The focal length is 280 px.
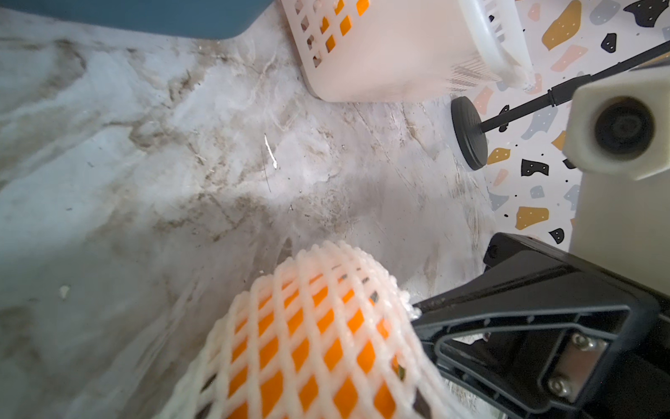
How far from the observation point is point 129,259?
0.093 m

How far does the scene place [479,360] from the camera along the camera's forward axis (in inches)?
5.31

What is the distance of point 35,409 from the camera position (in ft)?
0.220

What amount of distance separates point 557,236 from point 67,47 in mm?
667

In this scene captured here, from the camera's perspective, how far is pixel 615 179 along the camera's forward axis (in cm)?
12.5

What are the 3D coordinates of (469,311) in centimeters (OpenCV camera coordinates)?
(5.3, 3.8, 11.5)

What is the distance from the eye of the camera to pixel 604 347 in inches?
4.28

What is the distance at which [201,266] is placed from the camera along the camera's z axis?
11.2 centimetres

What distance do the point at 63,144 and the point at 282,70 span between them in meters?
0.124

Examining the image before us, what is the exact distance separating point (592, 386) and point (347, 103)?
0.670 ft

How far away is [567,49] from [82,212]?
0.651 metres

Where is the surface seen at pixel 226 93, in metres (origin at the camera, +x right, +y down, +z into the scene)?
(-0.056, -0.055, 0.143)

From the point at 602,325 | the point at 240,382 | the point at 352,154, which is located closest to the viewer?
the point at 240,382

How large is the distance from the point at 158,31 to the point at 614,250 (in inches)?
8.26

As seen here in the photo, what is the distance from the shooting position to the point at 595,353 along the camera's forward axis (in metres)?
0.110

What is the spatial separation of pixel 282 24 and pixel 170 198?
138mm

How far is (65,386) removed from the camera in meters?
0.073

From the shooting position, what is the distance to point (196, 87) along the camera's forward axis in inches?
5.14

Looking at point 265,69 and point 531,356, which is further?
point 265,69

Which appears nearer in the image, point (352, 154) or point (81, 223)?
point (81, 223)

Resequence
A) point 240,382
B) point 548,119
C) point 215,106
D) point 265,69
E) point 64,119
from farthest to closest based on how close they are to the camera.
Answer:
point 548,119 → point 265,69 → point 215,106 → point 64,119 → point 240,382

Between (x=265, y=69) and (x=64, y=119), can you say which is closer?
(x=64, y=119)

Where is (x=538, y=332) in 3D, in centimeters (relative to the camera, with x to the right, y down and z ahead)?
(8.4, 4.8, 12.3)
